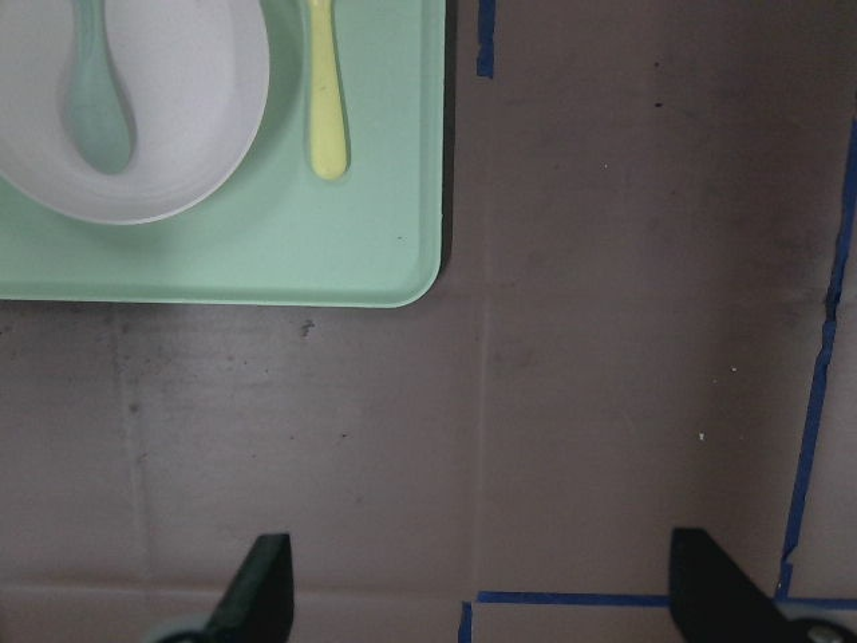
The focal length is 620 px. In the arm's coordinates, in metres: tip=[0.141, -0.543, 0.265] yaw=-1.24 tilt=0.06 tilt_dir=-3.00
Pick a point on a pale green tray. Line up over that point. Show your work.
Pale green tray: at (281, 235)
Spot straight below the gripper: (456, 345)
Offset right in the image ~ -0.113 m
Offset up in the image ~ 0.076 m
Image right, in the arm's axes = (cos(yaw), sin(yaw)) = (cos(-1.24), sin(-1.24)) = (0.325, -0.946)
Image up, in the arm's axes = (-sin(yaw), cos(yaw)) = (0.946, 0.325)
Move = offset right * image right + offset up * image up = -0.113 * (0.325, -0.946) + 0.076 * (0.946, 0.325) = (0.035, 0.132) m
New position = tip + move = (0.141, -0.543) + (0.035, 0.132) = (0.176, -0.411) m
Distance to move = sqrt(0.035**2 + 0.132**2) = 0.137 m
Lined up before moving (within 0.02 m)? 0.137 >= 0.02, so no
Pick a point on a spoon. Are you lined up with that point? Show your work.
Spoon: at (94, 103)
Spot straight below the gripper: (456, 345)
Offset right in the image ~ -0.222 m
Offset up in the image ~ 0.160 m
Image right, in the arm's axes = (cos(yaw), sin(yaw)) = (cos(-1.24), sin(-1.24)) = (0.325, -0.946)
Image up, in the arm's axes = (-sin(yaw), cos(yaw)) = (0.946, 0.325)
Move = offset right * image right + offset up * image up = -0.222 * (0.325, -0.946) + 0.160 * (0.946, 0.325) = (0.079, 0.262) m
New position = tip + move = (0.141, -0.543) + (0.079, 0.262) = (0.220, -0.281) m
Distance to move = sqrt(0.079**2 + 0.262**2) = 0.274 m
Lined up (within 0.02 m)? 0.274 >= 0.02, so no
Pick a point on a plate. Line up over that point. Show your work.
Plate: at (192, 60)
Spot straight below the gripper: (456, 345)
Offset right in the image ~ -0.159 m
Offset up in the image ~ 0.183 m
Image right, in the arm's axes = (cos(yaw), sin(yaw)) = (cos(-1.24), sin(-1.24)) = (0.325, -0.946)
Image up, in the arm's axes = (-sin(yaw), cos(yaw)) = (0.946, 0.325)
Move = offset right * image right + offset up * image up = -0.159 * (0.325, -0.946) + 0.183 * (0.946, 0.325) = (0.121, 0.210) m
New position = tip + move = (0.141, -0.543) + (0.121, 0.210) = (0.262, -0.333) m
Distance to move = sqrt(0.121**2 + 0.210**2) = 0.242 m
Lined up before moving (within 0.02 m)? 0.242 >= 0.02, so no
